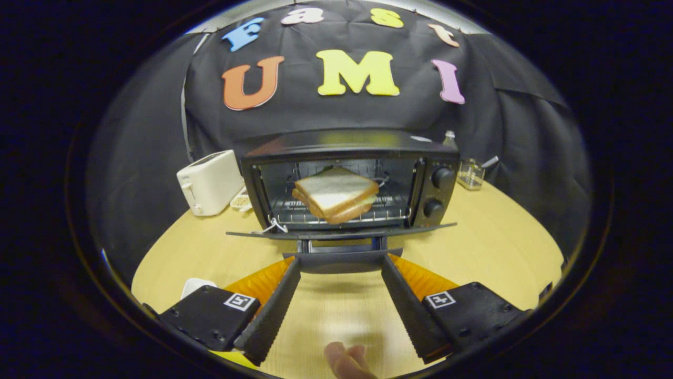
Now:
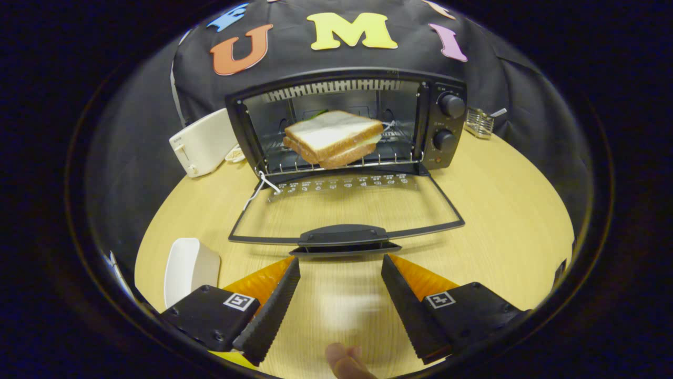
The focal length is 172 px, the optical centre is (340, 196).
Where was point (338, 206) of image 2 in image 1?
hidden
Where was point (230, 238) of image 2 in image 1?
hidden
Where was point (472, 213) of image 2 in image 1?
[454, 269]
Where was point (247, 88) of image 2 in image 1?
[263, 155]
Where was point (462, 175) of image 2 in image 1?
[449, 233]
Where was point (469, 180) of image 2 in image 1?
[455, 238]
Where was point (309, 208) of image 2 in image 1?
hidden
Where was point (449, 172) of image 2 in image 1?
[437, 231]
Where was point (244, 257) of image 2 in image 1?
hidden
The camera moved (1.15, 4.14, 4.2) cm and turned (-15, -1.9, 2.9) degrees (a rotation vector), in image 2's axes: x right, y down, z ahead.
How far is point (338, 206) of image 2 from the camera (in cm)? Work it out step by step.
Same point in image 1: hidden, so can't triangulate
Depth by eye ≈ 23.6 cm
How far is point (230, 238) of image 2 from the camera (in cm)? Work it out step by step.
Same point in image 1: hidden, so can't triangulate
Depth by eye ≈ 15.7 cm
